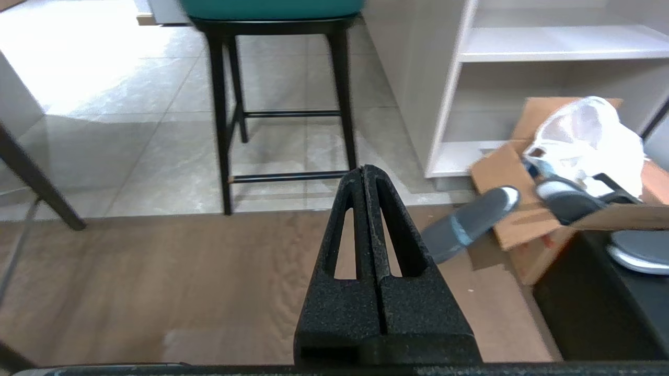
> is the spot at pixel [524, 94] more distant from the lens than the spot at pixel [497, 345]
yes
> In this image, which is closer: the spot at pixel [23, 296] or the spot at pixel [365, 51]?
the spot at pixel [23, 296]
> How far does the camera sit from the spot at pixel [208, 198]? A rough figure will do.
1.1 m
> How far back from the lens is the spot at pixel [312, 91]? A rough figure will do.
1.6 m
